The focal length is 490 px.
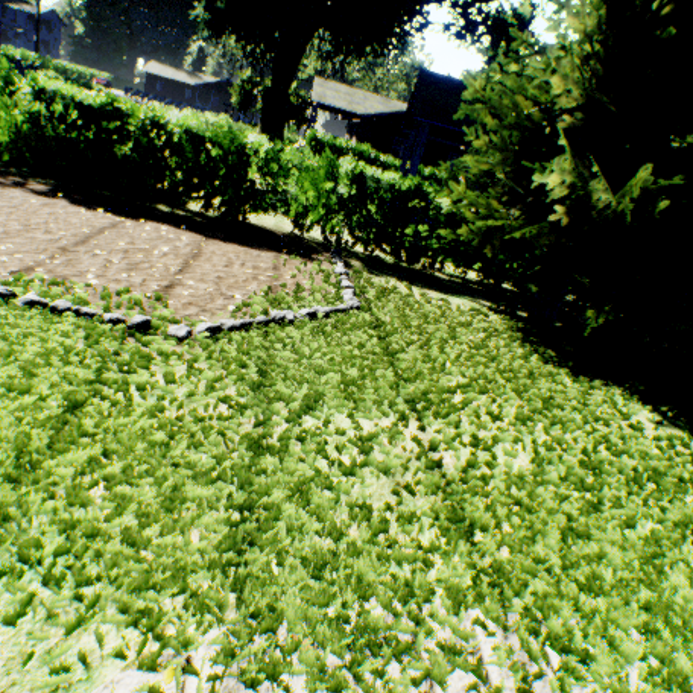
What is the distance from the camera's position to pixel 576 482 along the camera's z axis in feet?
14.1

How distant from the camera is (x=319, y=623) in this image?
243 cm

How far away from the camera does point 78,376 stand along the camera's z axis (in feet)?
11.7

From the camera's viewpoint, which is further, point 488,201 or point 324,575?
point 488,201

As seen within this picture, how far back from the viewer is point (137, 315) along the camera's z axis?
4.52 meters

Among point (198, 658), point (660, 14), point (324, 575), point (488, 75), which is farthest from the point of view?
point (488, 75)

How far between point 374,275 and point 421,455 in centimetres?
559

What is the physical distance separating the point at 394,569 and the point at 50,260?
5120 mm

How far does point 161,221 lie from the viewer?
8.53 m

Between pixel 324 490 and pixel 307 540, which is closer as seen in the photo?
pixel 307 540

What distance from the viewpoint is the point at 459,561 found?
311 centimetres

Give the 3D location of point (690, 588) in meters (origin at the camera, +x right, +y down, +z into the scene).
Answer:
(2.24, 1.57, 3.45)

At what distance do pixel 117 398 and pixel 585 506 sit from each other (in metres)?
3.62

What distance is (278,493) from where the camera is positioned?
3.08m

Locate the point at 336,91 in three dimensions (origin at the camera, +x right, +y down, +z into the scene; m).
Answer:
(-0.90, -22.39, 41.05)

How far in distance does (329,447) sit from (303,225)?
6.93 metres

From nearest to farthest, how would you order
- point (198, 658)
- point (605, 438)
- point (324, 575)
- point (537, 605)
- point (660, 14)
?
point (198, 658), point (324, 575), point (537, 605), point (605, 438), point (660, 14)

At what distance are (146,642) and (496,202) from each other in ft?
23.8

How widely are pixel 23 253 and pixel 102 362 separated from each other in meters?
2.76

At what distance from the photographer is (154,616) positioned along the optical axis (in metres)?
2.17

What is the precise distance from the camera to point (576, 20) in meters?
7.31

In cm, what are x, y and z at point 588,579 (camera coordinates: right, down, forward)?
(150, 144, 324)

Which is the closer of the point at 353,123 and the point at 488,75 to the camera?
the point at 488,75
